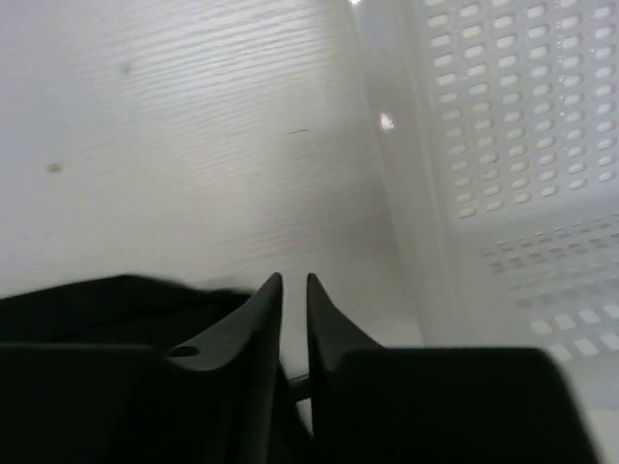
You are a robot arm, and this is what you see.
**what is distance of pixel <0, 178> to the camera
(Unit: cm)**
21.9

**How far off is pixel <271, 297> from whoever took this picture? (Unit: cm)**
11.9

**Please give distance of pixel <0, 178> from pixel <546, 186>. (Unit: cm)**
31.9

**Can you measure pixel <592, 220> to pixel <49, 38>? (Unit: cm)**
31.7

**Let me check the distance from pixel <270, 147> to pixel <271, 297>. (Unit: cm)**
11.7

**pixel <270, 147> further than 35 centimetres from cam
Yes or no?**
No.

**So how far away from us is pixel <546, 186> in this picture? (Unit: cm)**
21.8

